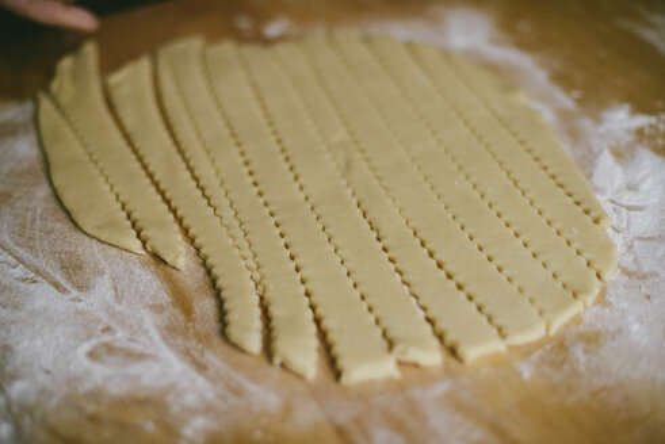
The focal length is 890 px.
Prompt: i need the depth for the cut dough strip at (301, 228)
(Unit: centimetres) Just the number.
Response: 47.9

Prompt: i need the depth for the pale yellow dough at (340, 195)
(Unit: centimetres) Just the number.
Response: 49.4

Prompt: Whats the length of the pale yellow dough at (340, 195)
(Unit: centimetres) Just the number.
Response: 32.9

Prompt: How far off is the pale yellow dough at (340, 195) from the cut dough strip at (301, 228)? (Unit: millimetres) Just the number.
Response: 31

